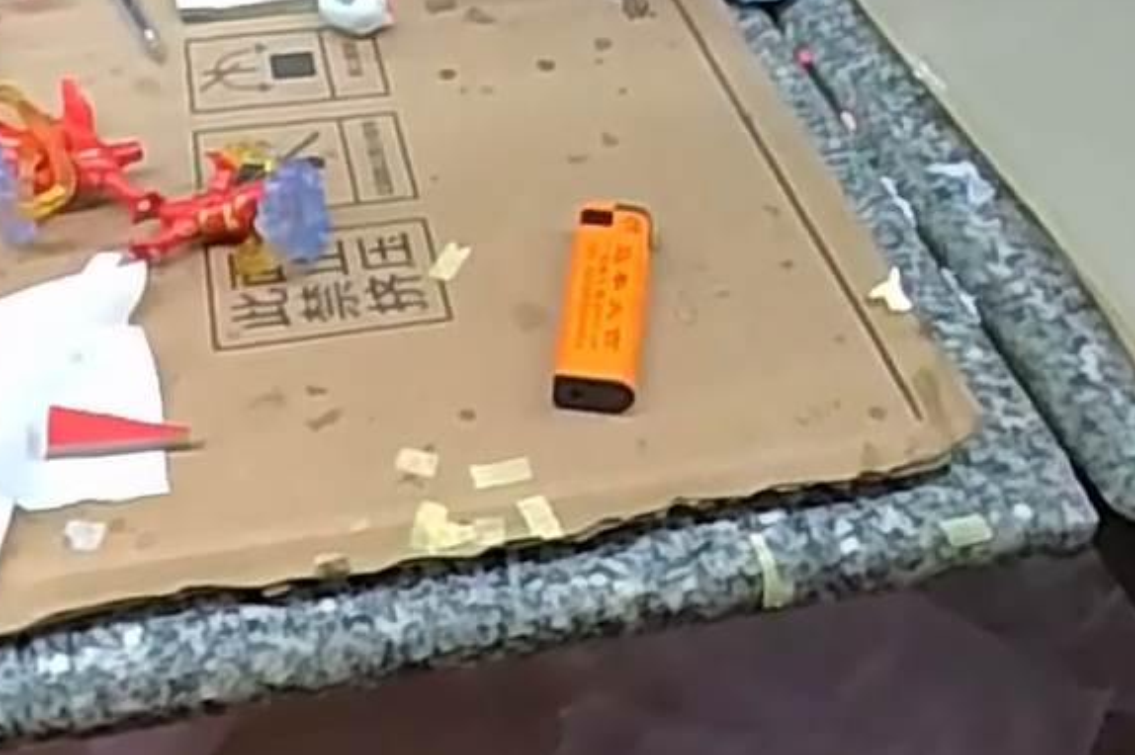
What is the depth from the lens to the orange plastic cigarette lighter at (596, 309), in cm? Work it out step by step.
Opposite edges: (618, 203), (591, 413)
Actual size across the view ≈ 6.2 cm
Size in pixels = √((618 - 591)² + (413 - 203)²) = 212 px
Focal length ≈ 1460 px
Distance from the camera = focal length · actual size / size in pixels = 1460 · 6.2 / 212 = 42.7 cm
